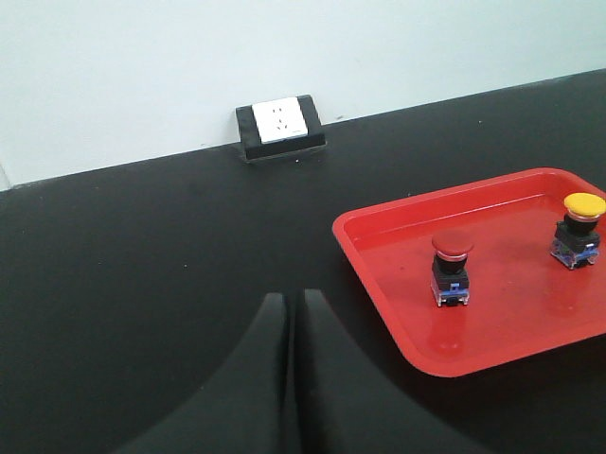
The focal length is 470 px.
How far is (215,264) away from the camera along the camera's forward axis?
0.59 metres

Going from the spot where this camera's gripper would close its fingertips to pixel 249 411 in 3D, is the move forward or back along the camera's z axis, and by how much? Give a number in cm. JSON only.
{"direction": "back", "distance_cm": 5.3}

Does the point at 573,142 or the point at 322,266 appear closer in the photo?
the point at 322,266

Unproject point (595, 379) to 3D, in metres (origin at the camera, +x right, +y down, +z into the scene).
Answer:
(0.256, 0.148, 0.399)

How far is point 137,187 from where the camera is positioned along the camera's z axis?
79.6 cm

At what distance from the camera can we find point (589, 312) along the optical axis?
0.46m

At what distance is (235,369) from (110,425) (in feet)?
1.33

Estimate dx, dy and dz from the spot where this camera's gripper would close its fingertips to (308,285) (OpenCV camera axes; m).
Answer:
(0.016, 0.061, 0.419)

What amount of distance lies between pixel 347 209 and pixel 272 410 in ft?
1.97

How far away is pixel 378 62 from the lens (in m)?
0.89

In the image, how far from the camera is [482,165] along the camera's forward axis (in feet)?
2.37

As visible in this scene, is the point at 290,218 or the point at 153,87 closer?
the point at 290,218

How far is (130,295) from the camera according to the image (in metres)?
0.56

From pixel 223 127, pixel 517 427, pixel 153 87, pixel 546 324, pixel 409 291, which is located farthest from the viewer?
pixel 223 127

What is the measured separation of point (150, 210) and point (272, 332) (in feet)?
2.20

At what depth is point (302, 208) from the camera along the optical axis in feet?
2.23

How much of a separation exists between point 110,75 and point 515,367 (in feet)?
2.41

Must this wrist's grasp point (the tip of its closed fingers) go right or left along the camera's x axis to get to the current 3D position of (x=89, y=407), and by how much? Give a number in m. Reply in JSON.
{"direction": "left", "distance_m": 0.190}

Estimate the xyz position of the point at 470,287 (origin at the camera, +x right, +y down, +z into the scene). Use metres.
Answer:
(0.189, 0.086, 0.502)

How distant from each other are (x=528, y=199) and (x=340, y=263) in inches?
10.92

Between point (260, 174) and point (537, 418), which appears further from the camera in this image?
point (260, 174)

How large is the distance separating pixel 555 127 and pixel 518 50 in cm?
22.9

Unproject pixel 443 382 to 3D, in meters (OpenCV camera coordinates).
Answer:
(0.132, 0.155, 0.414)

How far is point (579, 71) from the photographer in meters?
1.00

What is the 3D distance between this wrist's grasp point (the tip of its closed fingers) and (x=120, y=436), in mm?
365

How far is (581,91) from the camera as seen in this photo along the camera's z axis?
918 mm

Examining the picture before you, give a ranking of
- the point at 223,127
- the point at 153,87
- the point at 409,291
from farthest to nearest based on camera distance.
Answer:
the point at 223,127 → the point at 153,87 → the point at 409,291
